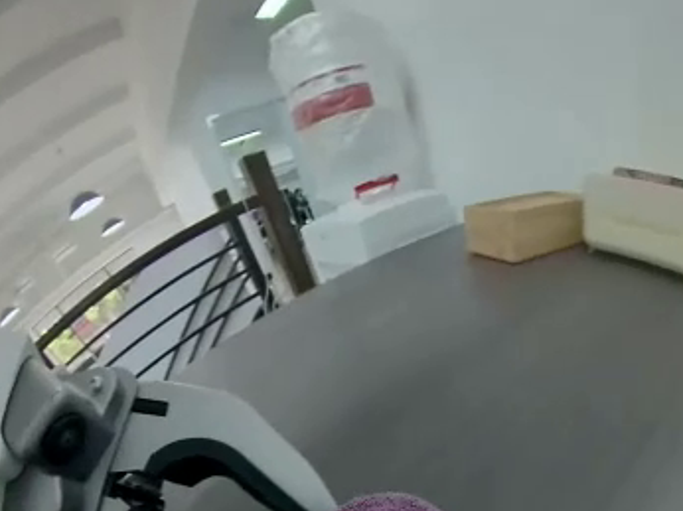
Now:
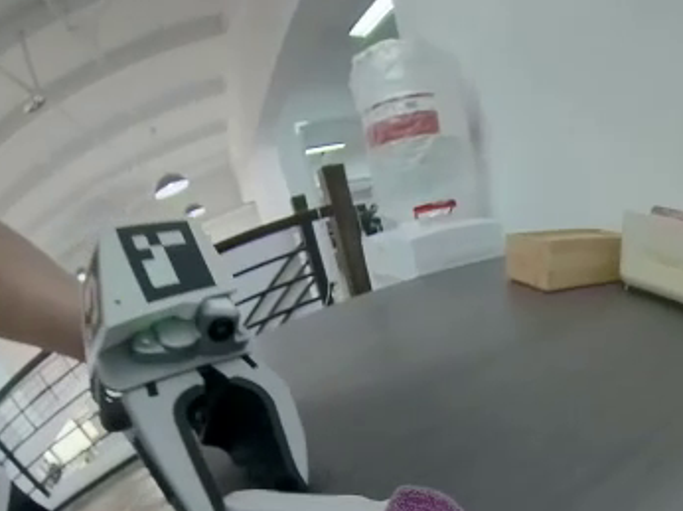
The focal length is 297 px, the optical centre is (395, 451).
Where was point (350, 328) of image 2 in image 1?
[304, 327]
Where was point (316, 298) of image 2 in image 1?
[254, 295]
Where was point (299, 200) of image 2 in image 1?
[221, 195]
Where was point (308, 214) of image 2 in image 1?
[233, 208]
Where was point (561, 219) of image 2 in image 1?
[510, 184]
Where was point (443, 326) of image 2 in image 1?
[416, 316]
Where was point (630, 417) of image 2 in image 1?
[637, 399]
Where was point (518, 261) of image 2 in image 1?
[478, 234]
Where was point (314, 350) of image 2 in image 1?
[279, 362]
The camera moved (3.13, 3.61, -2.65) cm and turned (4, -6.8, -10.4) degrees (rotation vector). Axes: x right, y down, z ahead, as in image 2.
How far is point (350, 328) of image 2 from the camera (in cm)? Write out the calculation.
Same point in image 1: (304, 327)
Lens distortion: too large to triangulate
Depth by eye ~ 44.0 cm
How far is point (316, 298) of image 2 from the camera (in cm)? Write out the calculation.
Same point in image 1: (254, 295)
Lens distortion: too large to triangulate
Depth by eye ~ 235.2 cm
